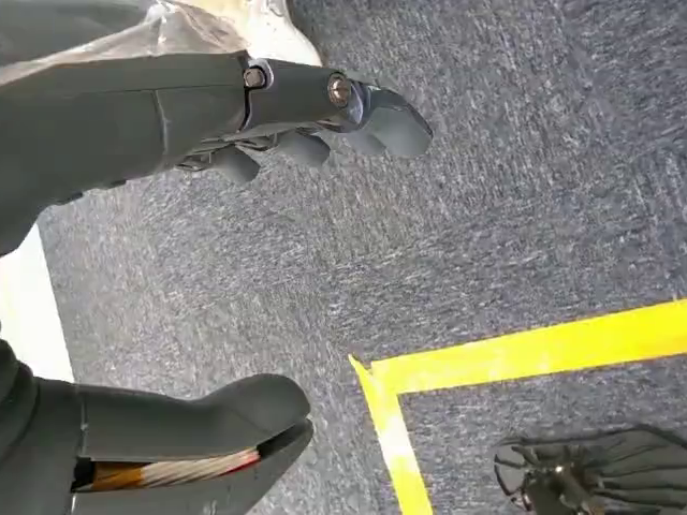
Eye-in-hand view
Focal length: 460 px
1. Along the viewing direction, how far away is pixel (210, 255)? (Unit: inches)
38.8
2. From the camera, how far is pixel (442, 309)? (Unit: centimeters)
70.0
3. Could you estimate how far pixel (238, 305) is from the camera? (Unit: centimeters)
95.6
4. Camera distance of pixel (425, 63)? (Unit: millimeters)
665
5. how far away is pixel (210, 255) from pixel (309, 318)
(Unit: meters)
0.288
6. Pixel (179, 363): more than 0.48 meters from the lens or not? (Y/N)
Y
